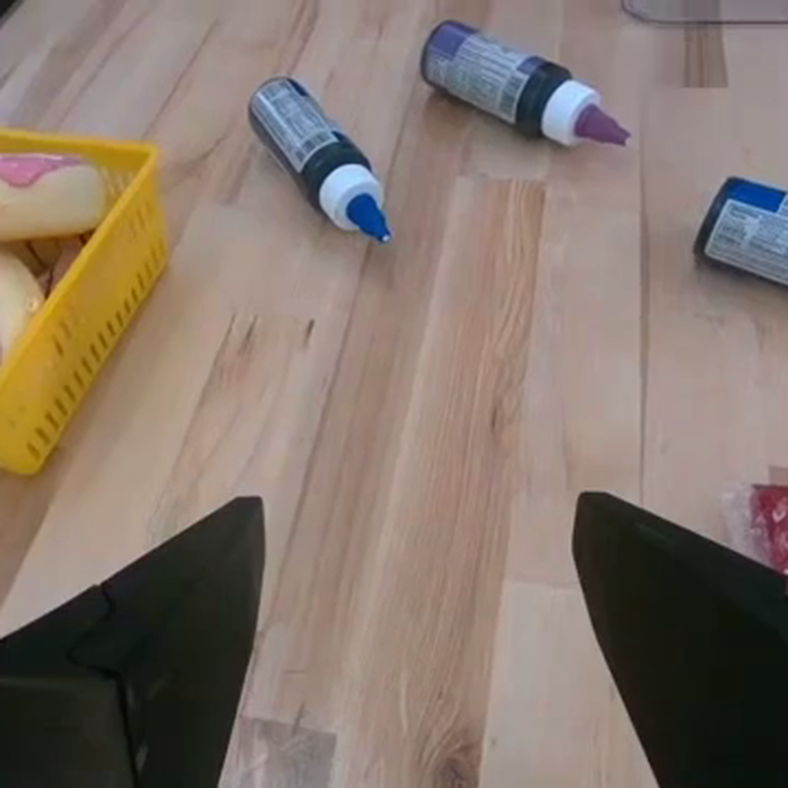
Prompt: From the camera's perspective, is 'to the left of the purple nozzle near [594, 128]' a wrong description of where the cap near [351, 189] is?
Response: No

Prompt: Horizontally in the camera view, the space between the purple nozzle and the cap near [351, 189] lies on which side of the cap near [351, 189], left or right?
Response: Right

